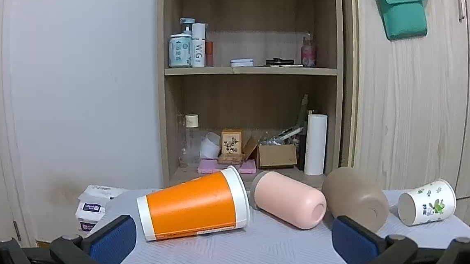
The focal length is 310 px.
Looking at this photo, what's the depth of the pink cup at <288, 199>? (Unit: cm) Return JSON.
{"answer_cm": 42.8}
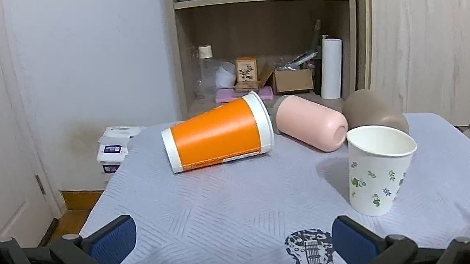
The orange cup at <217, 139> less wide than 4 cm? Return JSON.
{"answer": false}
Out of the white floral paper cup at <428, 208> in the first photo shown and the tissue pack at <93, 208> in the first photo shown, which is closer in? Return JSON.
{"answer": "white floral paper cup"}
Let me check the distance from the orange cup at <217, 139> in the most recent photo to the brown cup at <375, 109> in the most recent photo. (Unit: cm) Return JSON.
{"answer_cm": 22.0}
